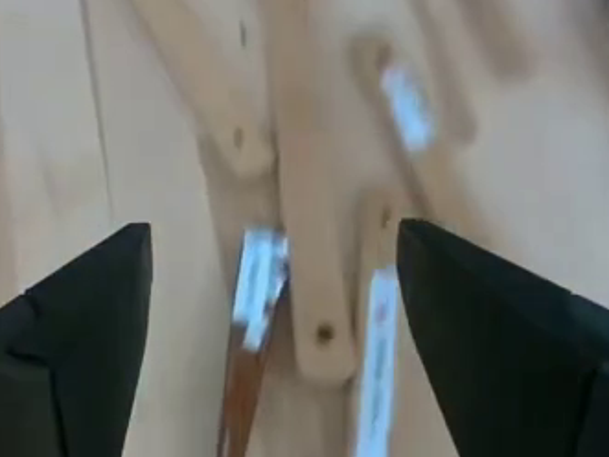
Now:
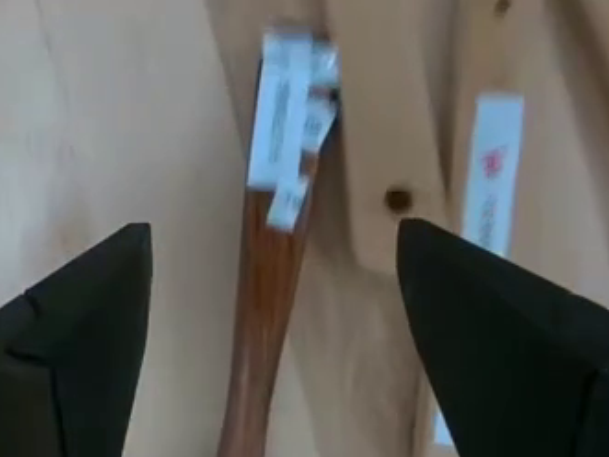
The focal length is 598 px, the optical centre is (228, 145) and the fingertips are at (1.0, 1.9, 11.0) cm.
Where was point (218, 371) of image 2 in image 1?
[207, 452]
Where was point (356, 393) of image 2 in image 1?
out of view
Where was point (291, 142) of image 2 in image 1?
[258, 294]
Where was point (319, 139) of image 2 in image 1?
[276, 292]
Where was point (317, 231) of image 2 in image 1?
[273, 357]
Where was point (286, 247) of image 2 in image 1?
[253, 363]
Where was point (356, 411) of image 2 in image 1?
out of view
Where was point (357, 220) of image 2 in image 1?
[299, 346]
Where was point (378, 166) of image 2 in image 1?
[312, 312]
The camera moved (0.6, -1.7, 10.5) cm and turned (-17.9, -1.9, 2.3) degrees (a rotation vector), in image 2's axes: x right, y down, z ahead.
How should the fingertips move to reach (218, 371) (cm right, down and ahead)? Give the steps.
In image 1: (207, 452)
Lens distortion: small
Without the rotation = (207, 452) rotated by (17.9, 1.9, -2.3) degrees = (236, 243)
Shift in y = 243 − 371 = -128 px
Pixels from centre = 243 − 145 = 98 px
Depth = (focal length × move down − pixels from centre × move ahead) / shift = (598 × (-1.7) − 98 × 10.5) / (-128) = (-1016.6 − 1029) / (-128) = -2045.6 / (-128) = 16.0 cm
Right of the camera = (x − centre x) × depth / focal length = (218 − 228) × 16.0 / 598 = -0.3 cm
Down from the camera = (y − centre y) × depth / focal length = (371 − 145) × 16.0 / 598 = 6.0 cm
From the fingertips = (right, down, depth) − fingertips = (-0.3, 6.0, 16.0) − (1.0, 1.9, 11.0) = (-1.3, 4.1, 5.0) cm
Would the fingertips close on that exact spot? no
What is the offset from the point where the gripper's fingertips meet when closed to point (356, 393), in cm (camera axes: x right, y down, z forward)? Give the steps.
In image 1: out of view, so can't triangulate
Depth ≈ 15.9 cm
Right of the camera = (x − centre x) × depth / focal length = (356 − 228) × 15.9 / 598 = 3.4 cm
Down from the camera = (y − centre y) × depth / focal length = (393 − 145) × 15.9 / 598 = 6.6 cm
From the fingertips = (right, down, depth) − fingertips = (3.4, 6.6, 15.9) − (1.0, 1.9, 11.0) = (2.4, 4.7, 4.9) cm
Would the fingertips close on that exact spot? no
